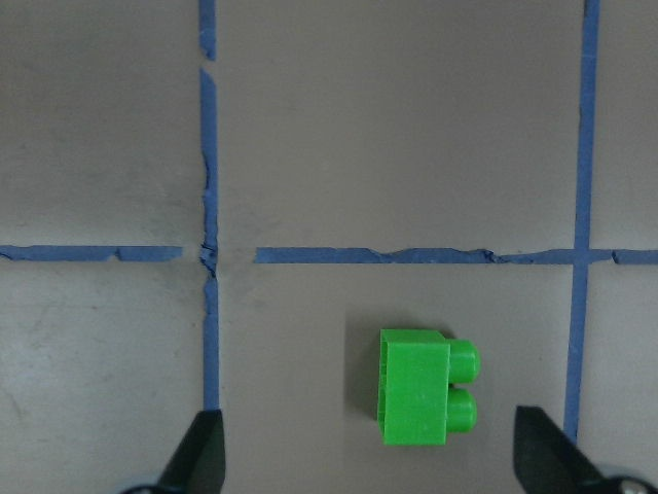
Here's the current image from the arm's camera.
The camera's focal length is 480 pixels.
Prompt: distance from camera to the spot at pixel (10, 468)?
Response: 12.5 inches

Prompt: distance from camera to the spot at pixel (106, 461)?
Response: 12.5 inches

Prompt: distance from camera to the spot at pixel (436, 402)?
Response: 11.2 inches

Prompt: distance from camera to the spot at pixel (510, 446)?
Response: 12.7 inches

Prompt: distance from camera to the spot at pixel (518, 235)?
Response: 12.1 inches

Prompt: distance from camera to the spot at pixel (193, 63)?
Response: 11.5 inches

